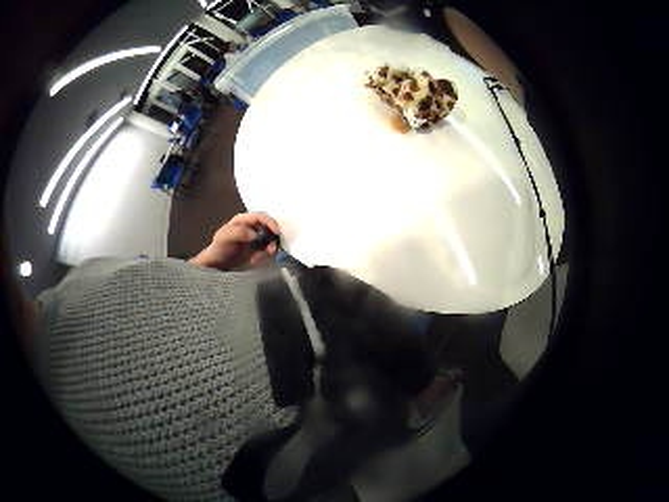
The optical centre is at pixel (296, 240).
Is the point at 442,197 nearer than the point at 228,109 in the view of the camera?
Yes

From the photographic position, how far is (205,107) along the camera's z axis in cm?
278.3

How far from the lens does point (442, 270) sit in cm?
16.8

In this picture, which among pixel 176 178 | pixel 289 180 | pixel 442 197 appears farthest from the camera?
pixel 176 178

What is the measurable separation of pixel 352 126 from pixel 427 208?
0.704 feet

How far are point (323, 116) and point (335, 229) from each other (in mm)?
272

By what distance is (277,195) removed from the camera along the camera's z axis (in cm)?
31.4

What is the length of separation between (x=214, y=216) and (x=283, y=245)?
208.6 centimetres

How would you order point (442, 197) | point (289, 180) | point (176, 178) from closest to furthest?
point (442, 197) < point (289, 180) < point (176, 178)

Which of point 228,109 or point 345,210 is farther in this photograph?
point 228,109

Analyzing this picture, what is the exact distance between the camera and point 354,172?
258 millimetres

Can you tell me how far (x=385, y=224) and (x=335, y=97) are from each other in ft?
1.089

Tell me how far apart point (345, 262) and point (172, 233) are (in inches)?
147.61

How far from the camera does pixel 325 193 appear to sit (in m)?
0.273

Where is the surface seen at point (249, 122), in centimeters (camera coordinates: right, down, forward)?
(-14.9, -37.3, 42.9)

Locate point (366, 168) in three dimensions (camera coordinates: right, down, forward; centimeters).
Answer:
(11.9, -12.2, 24.9)

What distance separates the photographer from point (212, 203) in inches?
82.67

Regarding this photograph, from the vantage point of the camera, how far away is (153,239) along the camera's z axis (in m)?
2.851

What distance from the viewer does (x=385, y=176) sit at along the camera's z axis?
232 millimetres

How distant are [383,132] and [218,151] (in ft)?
9.029

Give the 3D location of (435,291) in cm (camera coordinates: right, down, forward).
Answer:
(18.4, 6.9, 16.6)

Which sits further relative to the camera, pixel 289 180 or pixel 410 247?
pixel 289 180

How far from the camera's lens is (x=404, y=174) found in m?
0.217
